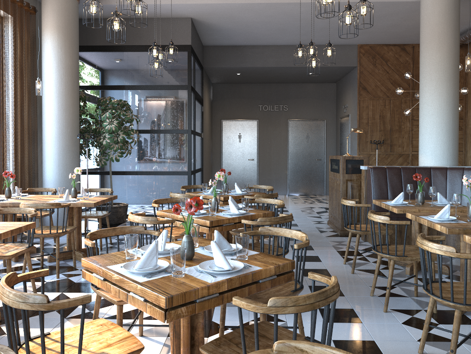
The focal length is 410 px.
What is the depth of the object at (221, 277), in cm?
207.8
